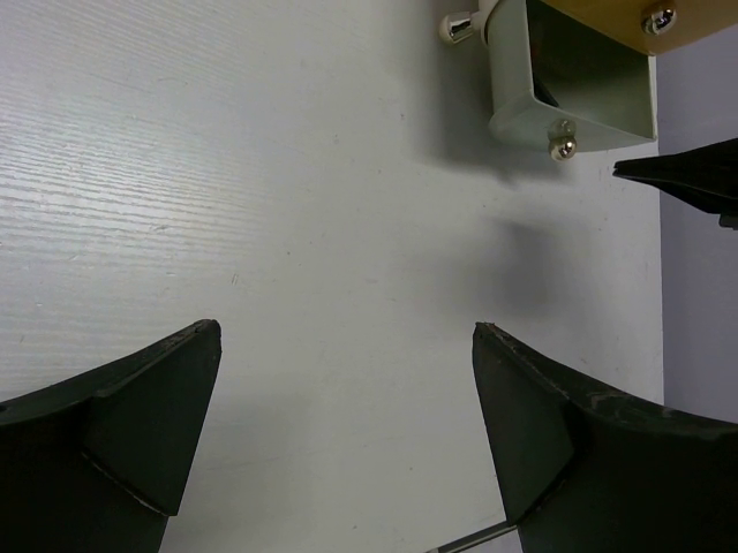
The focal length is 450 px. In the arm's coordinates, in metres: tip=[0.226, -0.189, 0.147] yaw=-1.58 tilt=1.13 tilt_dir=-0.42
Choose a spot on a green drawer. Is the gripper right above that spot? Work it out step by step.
Green drawer: at (572, 82)
Spot straight below the gripper: (198, 327)
Error right in the picture ≈ 0.338 m
Error up in the picture ≈ 0.239 m
Picture right, in the arm's axes = (cos(yaw), sin(yaw)) = (cos(-1.58), sin(-1.58)) = (-0.009, -1.000)
Picture up, in the arm's axes = (-sin(yaw), cos(yaw)) = (1.000, -0.009)
Move = error right * picture right + error up * picture up = 0.338 * (-0.009, -1.000) + 0.239 * (1.000, -0.009) = (0.236, -0.340) m
Goal = tip + move = (0.226, -0.189) + (0.236, -0.340) = (0.462, -0.529) m
Length of the move = sqrt(0.236^2 + (-0.340)^2) = 0.414 m
Lined up (within 0.02 m)? 0.414 >= 0.02, so no
